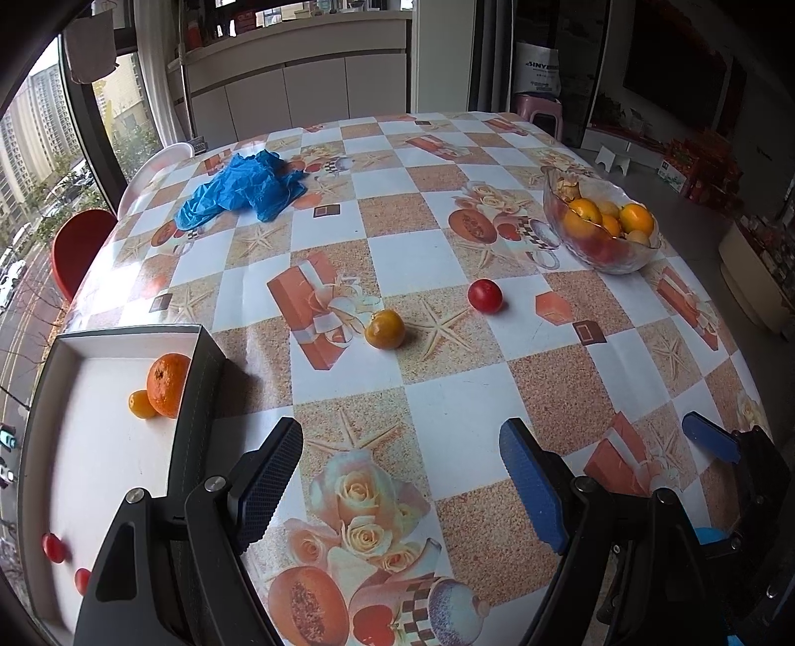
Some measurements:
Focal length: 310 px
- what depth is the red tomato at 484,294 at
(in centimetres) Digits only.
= 18.9
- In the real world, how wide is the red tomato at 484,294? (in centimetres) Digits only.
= 2.3
